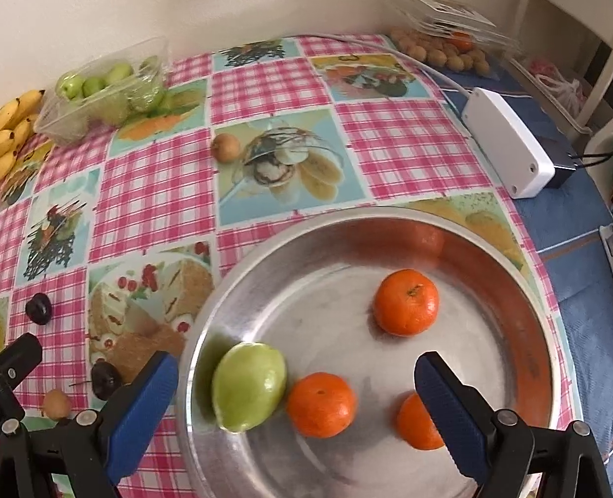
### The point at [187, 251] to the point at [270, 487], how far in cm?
17.4

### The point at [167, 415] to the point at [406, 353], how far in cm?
16.2

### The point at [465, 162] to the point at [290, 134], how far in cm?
16.6

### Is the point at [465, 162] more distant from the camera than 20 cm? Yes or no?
yes

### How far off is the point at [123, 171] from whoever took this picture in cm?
25.6

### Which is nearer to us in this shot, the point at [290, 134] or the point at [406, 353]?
point at [406, 353]

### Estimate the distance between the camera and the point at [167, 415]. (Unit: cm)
16.1

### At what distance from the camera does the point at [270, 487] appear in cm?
13.9

